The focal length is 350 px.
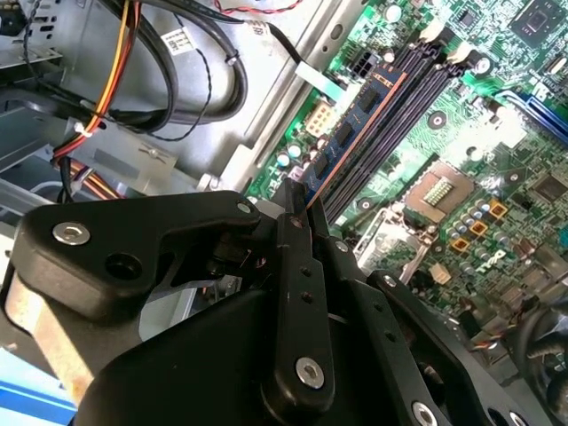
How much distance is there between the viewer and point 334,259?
117mm

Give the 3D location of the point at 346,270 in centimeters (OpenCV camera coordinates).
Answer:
(2.0, 1.9, 11.2)

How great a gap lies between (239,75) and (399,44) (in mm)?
100

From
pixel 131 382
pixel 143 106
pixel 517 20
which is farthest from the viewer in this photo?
pixel 143 106

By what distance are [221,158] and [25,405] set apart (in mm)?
179

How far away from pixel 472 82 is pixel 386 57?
61 millimetres

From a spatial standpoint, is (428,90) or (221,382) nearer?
(221,382)

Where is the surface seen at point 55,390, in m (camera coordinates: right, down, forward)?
(-0.084, 0.065, 0.128)

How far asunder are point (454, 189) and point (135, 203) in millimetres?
233

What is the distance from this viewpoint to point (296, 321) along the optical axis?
72 mm

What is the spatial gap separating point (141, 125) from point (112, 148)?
32 mm

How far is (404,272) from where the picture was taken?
0.913 ft

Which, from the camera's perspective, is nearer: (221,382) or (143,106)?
(221,382)

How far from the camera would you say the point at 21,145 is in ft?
0.615

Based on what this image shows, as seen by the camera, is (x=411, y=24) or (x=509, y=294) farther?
(x=509, y=294)

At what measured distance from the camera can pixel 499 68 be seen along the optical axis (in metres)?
0.214

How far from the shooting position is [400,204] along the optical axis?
0.263m

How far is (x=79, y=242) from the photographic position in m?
0.066

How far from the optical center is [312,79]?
0.673ft

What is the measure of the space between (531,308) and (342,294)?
259mm

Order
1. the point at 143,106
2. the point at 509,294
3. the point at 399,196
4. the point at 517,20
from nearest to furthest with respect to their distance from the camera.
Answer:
1. the point at 517,20
2. the point at 143,106
3. the point at 399,196
4. the point at 509,294

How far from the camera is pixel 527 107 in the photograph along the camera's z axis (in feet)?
0.697

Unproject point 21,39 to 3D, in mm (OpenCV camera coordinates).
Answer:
(-141, -93, 187)
